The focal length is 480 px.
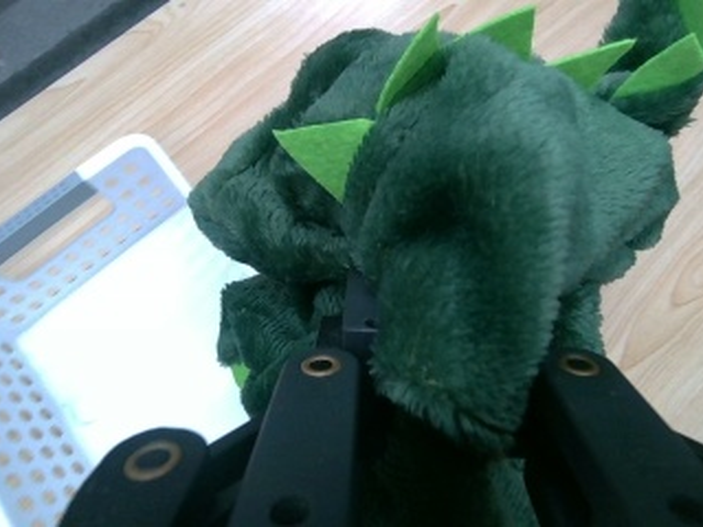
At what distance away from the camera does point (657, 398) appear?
278 millimetres

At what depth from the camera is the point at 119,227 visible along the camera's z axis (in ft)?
1.08

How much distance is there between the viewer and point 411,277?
7.0cm

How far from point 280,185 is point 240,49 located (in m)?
0.34

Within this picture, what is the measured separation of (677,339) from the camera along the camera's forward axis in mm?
287

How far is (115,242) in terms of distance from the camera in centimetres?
33.7

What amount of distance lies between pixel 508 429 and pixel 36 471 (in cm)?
29.5

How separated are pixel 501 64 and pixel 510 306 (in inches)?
1.44

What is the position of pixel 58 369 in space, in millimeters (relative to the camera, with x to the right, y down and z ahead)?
(-198, 72, 329)

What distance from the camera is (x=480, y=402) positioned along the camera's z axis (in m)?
0.07

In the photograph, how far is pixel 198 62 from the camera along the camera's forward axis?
0.40 metres

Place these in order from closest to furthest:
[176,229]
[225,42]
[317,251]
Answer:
[317,251], [176,229], [225,42]

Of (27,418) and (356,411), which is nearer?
(356,411)

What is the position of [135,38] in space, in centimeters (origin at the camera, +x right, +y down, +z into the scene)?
(-18.6, -19.5, 41.6)

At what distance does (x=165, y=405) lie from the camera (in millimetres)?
312

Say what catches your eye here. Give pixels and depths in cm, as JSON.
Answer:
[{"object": "plush", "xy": [480, 207], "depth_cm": 6.6}, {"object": "basket", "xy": [29, 363], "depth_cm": 33.0}]

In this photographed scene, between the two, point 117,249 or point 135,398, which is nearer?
point 135,398
